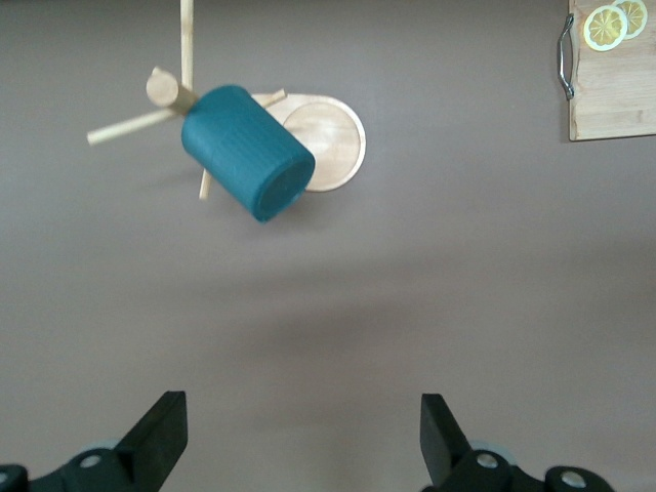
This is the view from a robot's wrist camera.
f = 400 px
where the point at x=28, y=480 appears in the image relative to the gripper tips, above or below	below
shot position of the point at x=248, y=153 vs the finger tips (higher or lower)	higher
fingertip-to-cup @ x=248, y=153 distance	0.22 m
